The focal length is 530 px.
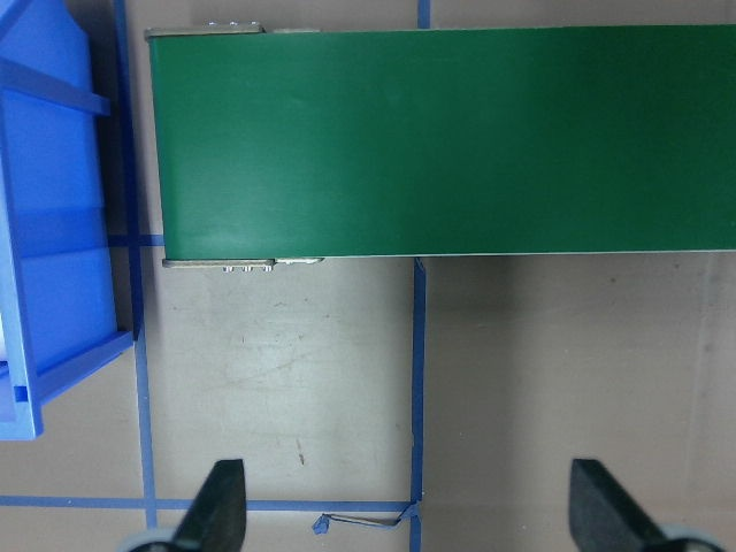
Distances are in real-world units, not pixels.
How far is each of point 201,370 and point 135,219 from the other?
0.140 metres

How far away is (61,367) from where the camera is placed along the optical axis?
36.1cm

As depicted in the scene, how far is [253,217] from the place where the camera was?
37.4cm

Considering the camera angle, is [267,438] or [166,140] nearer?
[166,140]

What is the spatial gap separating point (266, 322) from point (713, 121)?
0.366 m

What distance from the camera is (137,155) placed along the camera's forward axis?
43.5 cm

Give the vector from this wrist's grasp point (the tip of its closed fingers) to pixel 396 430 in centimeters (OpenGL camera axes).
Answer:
(1.0, -7.6, -30.8)

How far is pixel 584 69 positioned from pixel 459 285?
18.5 centimetres

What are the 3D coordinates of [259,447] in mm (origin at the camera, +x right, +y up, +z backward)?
(-99, -150, -473)

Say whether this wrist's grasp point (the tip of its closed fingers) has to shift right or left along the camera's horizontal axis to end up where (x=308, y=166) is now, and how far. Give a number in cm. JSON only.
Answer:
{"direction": "left", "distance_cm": 5.6}

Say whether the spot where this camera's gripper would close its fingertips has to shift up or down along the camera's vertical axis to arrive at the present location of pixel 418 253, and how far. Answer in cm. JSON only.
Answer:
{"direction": "up", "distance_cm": 7.5}

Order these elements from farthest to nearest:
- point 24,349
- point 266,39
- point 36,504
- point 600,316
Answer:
point 36,504 > point 600,316 > point 266,39 > point 24,349

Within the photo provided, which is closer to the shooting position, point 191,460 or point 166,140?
point 166,140

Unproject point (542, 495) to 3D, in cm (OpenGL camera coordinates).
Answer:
(15.3, -19.3, -47.5)

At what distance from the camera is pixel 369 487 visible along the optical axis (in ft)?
1.562

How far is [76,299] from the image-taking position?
39.0cm

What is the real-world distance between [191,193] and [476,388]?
0.919 feet

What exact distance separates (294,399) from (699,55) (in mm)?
400

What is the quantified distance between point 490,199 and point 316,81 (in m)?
0.143

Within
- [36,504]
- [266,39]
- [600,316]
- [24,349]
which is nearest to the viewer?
[24,349]

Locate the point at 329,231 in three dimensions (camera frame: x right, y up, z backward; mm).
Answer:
(-29, 33, -374)

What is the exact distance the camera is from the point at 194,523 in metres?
0.112

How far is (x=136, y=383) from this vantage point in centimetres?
46.5

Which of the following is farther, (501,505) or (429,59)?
(501,505)

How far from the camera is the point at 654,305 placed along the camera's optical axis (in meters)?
0.447

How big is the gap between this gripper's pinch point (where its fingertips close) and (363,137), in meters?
0.258

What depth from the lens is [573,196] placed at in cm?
36.9
